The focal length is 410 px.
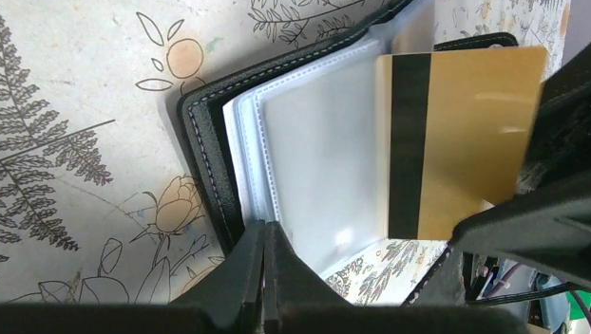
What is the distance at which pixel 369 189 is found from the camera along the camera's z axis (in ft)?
0.554

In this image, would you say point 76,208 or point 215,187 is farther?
point 215,187

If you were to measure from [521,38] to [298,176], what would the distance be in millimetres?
342

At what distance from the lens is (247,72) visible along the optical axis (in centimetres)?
12.4

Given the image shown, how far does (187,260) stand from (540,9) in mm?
441

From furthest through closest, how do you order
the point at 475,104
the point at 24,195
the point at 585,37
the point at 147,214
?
the point at 585,37 > the point at 475,104 > the point at 147,214 > the point at 24,195

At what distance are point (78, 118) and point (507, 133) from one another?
0.135 metres

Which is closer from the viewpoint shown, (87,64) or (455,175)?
(87,64)

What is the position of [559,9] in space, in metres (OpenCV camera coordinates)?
(0.298, -0.179, 0.482)

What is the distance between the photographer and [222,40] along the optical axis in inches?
4.96

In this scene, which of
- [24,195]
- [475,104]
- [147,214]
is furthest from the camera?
[475,104]

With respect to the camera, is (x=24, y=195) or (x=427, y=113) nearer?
(x=24, y=195)

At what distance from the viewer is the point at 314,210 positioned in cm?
15.3

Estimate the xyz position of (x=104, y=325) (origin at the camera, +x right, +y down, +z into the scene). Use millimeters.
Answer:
(-15, 12, 31)

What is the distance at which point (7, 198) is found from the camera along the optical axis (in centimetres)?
8.7

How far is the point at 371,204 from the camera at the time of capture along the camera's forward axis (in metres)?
0.173

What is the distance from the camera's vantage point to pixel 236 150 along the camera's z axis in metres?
0.123

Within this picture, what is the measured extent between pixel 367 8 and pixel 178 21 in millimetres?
101

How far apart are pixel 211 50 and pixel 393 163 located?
0.265 ft

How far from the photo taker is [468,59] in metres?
0.136

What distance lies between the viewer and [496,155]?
0.149m

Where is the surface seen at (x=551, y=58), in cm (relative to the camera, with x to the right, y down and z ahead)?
(30.7, -13.0, 50.8)

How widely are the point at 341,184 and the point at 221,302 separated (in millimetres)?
91
